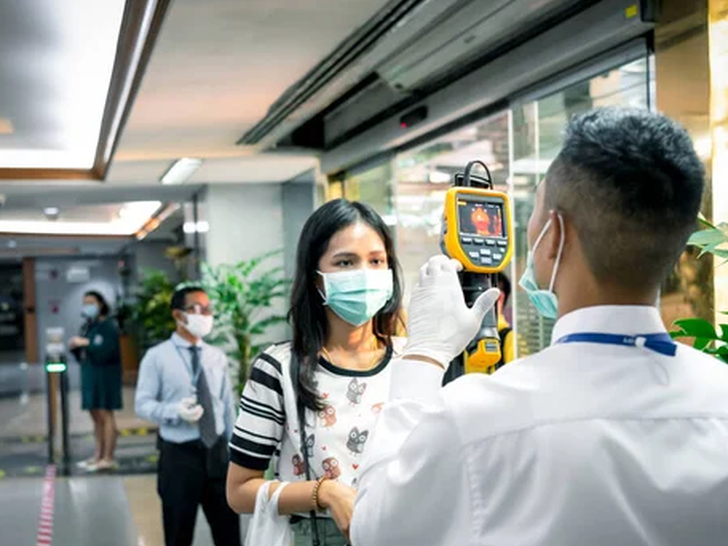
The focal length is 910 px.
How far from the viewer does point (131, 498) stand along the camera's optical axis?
723cm

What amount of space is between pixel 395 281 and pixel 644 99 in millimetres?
1847

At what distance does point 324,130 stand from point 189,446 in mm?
3823

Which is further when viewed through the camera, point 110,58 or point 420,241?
point 420,241

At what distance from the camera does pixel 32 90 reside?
5825mm

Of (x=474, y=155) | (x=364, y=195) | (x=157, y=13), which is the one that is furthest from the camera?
(x=364, y=195)

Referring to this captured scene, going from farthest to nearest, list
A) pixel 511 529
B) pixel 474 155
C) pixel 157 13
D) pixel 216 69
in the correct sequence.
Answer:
pixel 474 155 → pixel 216 69 → pixel 157 13 → pixel 511 529

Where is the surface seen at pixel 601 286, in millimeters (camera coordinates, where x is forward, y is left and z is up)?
(1096, -290, -17)

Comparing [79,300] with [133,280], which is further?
[79,300]

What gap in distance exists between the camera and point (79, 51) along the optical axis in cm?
498

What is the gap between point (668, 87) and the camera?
10.3ft

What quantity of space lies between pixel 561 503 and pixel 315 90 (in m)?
4.51

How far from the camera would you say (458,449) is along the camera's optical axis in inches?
41.5

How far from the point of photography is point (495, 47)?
4358mm

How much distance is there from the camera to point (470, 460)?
1.05 metres

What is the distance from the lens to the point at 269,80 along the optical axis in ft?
16.5

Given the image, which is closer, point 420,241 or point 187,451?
point 187,451

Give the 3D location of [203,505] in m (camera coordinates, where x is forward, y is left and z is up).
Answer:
(4.27, 0.75, -1.08)

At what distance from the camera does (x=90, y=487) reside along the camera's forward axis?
25.4 feet

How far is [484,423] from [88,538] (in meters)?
5.63

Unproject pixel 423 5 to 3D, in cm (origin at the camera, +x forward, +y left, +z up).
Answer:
(374, -25, 111)

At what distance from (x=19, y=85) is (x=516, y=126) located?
312 centimetres

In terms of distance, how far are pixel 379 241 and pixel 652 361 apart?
45.3 inches
